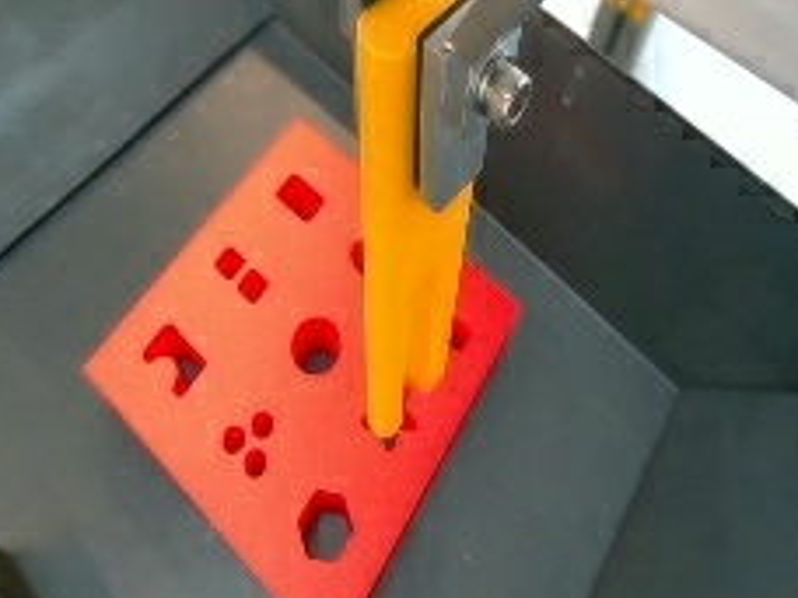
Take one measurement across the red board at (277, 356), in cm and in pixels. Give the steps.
Physical size ≈ 22.7 cm
Edges: (172, 266), (427, 485)
Apparent size = √((427 - 172)² + (485 - 266)²) = 336 px
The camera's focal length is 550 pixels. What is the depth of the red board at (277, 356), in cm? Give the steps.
Distance = focal length × physical size / apparent size = 550 × 22.7 / 336 = 37.2 cm
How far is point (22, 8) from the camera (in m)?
0.468
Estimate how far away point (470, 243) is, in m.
0.504
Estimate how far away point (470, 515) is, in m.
0.410
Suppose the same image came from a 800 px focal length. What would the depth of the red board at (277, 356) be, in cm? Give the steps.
Distance = focal length × physical size / apparent size = 800 × 22.7 / 336 = 54.0 cm
